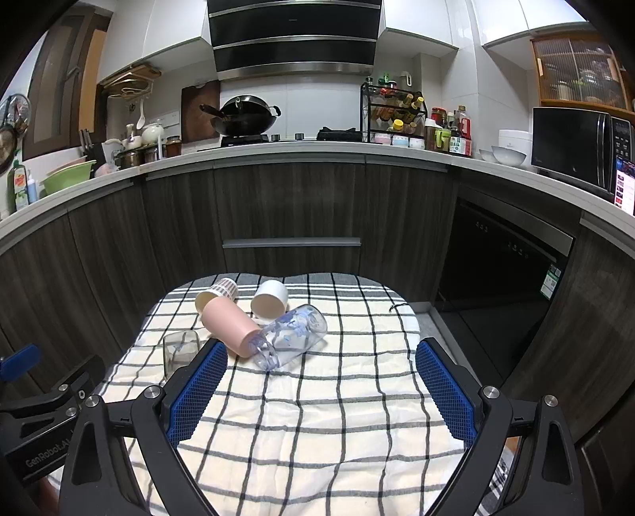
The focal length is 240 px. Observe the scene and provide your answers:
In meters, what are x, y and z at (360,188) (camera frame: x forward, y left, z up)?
(0.905, -0.154, 0.329)

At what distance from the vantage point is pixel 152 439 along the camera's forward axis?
45mm

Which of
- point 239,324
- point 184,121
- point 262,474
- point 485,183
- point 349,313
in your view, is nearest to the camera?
point 262,474

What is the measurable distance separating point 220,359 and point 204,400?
0.024 metres

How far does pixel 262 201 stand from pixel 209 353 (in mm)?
900

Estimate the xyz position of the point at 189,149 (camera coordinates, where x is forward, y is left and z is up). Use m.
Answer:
(1.235, 0.831, 0.782)

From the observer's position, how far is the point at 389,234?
100.1 cm

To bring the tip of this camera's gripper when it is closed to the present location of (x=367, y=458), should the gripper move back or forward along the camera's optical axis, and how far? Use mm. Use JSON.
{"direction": "forward", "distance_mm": 100}

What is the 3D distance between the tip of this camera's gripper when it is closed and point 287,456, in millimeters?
219

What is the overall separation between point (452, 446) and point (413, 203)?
0.902 m

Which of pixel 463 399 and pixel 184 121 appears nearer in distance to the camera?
pixel 463 399

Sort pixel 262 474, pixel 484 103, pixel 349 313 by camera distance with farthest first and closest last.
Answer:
1. pixel 484 103
2. pixel 349 313
3. pixel 262 474

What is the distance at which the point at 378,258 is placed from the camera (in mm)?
1057

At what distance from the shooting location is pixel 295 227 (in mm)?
977

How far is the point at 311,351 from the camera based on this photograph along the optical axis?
0.407 m

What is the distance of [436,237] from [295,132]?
3.241ft

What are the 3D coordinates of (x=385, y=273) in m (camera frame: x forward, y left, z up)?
(1.092, -0.293, -0.002)

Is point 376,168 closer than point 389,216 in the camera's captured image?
Yes

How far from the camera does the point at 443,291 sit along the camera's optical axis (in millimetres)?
1056

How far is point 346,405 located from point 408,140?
1.210 meters

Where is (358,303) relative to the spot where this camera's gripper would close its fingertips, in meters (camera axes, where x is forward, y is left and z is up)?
(0.394, -0.081, -0.031)

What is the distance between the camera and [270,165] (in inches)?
33.32

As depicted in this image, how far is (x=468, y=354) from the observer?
81.6cm

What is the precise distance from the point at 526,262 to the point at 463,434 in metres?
0.712

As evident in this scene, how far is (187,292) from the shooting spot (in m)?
0.555

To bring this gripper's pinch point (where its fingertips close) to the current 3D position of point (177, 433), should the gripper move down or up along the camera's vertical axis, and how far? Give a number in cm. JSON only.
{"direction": "down", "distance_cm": 1.7}

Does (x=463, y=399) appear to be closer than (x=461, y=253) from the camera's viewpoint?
Yes
